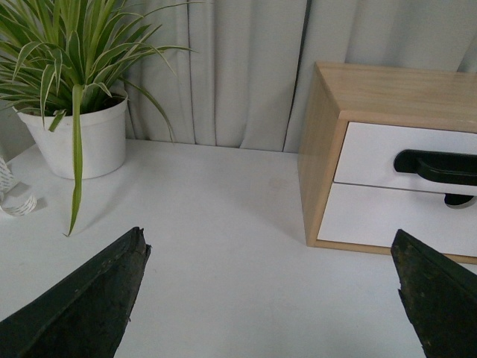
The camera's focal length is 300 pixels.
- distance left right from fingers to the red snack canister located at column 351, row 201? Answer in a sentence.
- I don't see any red snack canister in this image.
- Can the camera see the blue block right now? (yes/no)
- No.
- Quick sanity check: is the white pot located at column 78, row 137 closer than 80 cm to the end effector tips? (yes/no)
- Yes.
